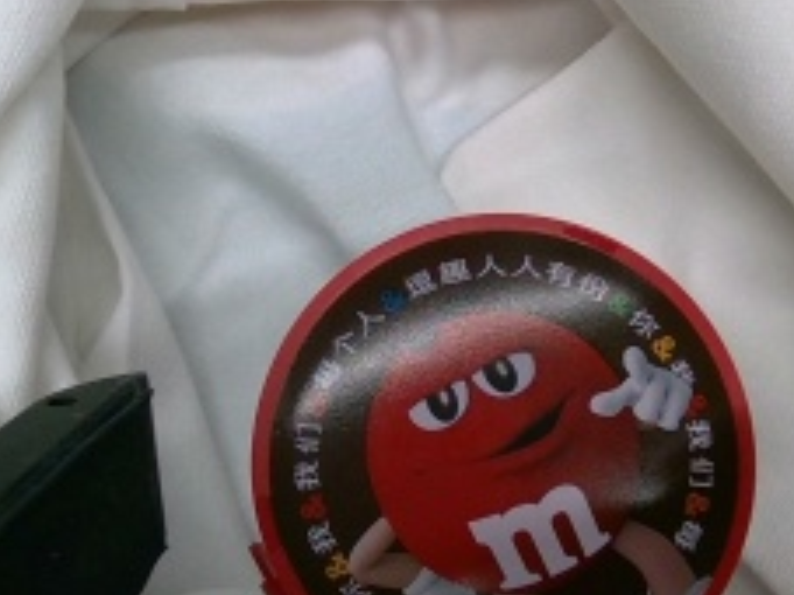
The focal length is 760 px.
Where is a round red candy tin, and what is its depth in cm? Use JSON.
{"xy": [501, 439], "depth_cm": 9.4}
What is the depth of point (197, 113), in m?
0.173
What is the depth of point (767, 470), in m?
0.153
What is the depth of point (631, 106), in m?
0.171
